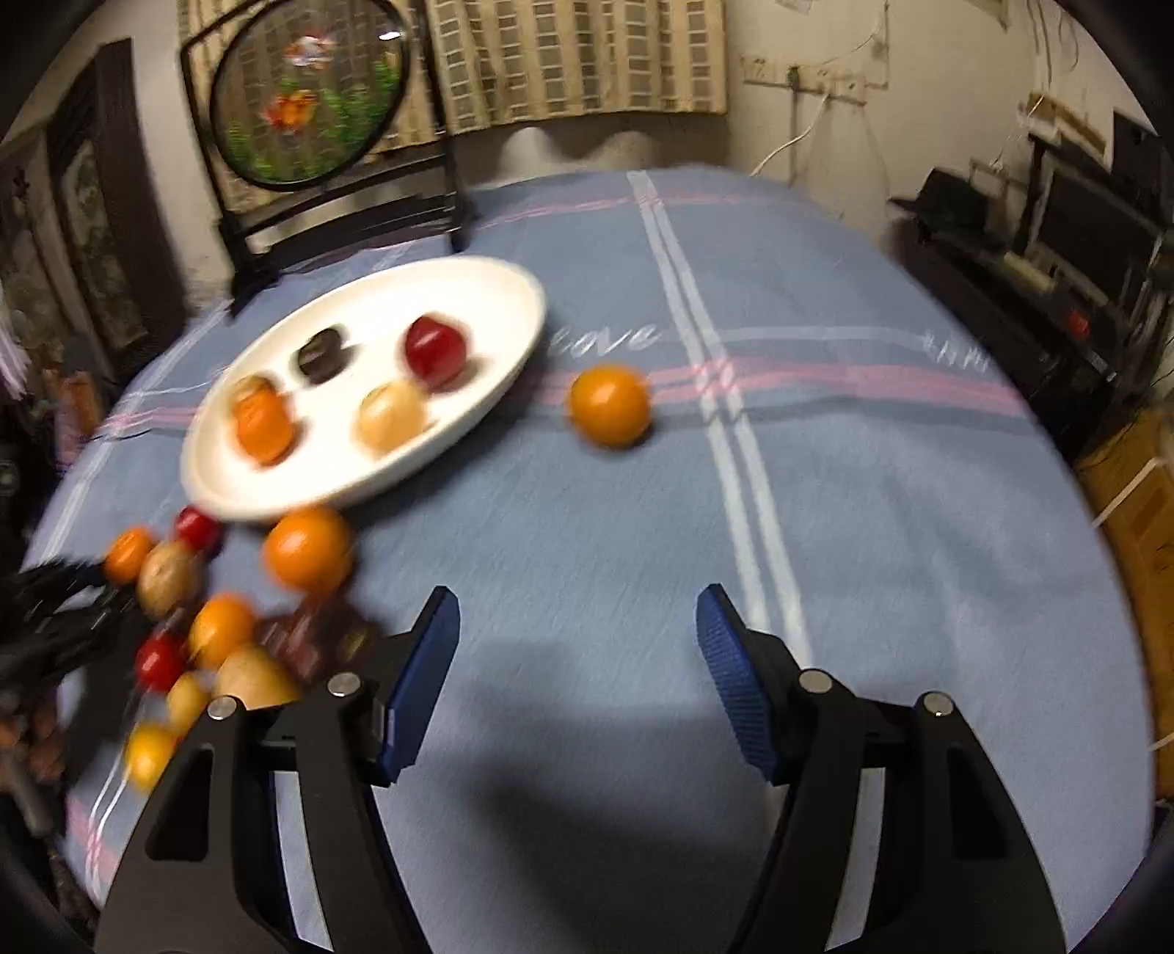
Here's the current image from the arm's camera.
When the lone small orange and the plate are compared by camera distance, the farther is the plate.
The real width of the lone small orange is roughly 3.8 cm.
